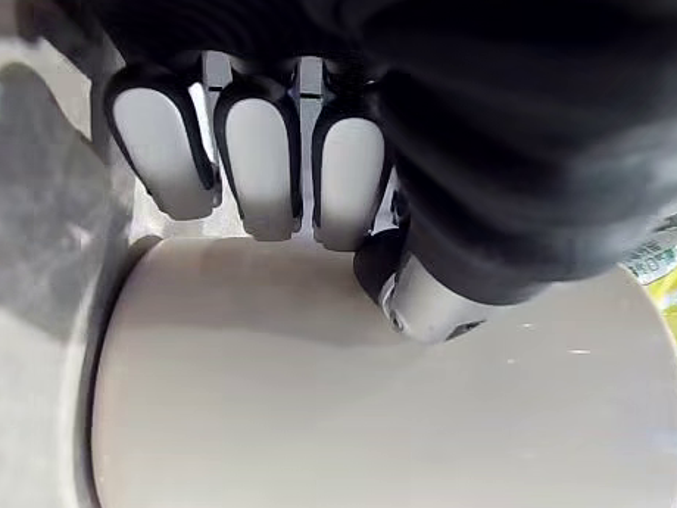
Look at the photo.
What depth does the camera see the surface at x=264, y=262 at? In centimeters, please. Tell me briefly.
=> 13.6 centimeters or so.
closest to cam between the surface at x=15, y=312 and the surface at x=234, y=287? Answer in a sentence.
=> That would be the surface at x=15, y=312.
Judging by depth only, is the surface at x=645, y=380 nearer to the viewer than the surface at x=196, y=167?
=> nope
